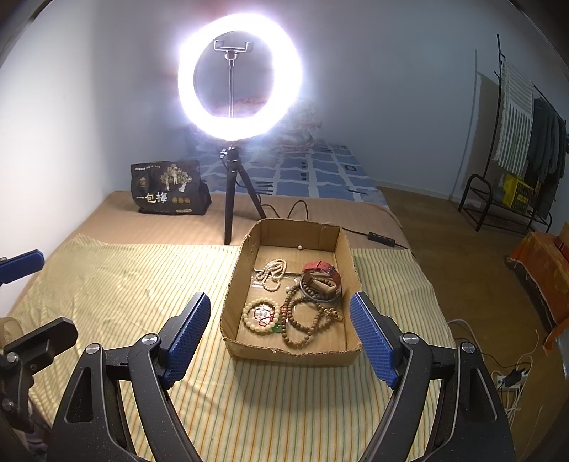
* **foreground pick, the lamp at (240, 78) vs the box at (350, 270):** The box.
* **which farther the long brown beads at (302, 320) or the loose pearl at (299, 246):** The loose pearl.
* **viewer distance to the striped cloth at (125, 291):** 13 inches.
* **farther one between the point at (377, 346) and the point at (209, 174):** The point at (209, 174).
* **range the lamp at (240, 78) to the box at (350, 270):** 57 inches.
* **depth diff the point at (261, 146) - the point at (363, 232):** 25 inches.
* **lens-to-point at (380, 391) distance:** 8 inches.
